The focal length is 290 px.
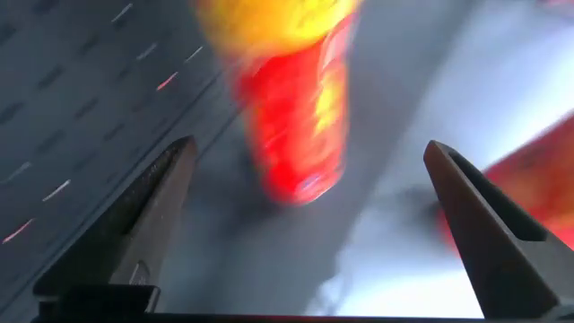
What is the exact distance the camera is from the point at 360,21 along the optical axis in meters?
0.32

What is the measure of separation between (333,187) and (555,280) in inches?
6.65

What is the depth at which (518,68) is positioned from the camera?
0.28m

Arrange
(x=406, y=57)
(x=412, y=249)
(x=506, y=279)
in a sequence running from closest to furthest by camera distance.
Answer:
(x=506, y=279)
(x=412, y=249)
(x=406, y=57)

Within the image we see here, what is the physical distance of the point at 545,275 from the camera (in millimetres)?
69

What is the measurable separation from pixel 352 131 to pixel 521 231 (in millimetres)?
182

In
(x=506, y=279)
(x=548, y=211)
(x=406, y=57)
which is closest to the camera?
(x=506, y=279)

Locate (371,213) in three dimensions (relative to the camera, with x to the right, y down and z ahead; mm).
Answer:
(64, 37, 225)

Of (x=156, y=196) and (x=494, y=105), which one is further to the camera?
(x=494, y=105)

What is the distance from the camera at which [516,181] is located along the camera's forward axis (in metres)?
0.17

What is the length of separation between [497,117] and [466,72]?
0.06 meters

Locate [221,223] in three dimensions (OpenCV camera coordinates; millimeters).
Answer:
(-49, 45, 225)

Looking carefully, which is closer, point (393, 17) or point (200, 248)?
point (200, 248)

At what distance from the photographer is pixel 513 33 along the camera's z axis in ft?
0.98

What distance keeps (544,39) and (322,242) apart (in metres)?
0.30

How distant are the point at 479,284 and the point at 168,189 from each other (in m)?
0.10

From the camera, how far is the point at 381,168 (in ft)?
0.79

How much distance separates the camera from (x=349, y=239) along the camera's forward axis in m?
0.22

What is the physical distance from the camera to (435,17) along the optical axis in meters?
0.32

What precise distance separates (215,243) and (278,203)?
56mm

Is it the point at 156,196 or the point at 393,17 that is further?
the point at 393,17

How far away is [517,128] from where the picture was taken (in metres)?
0.25

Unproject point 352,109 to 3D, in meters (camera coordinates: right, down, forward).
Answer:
(0.059, -0.050, 0.268)
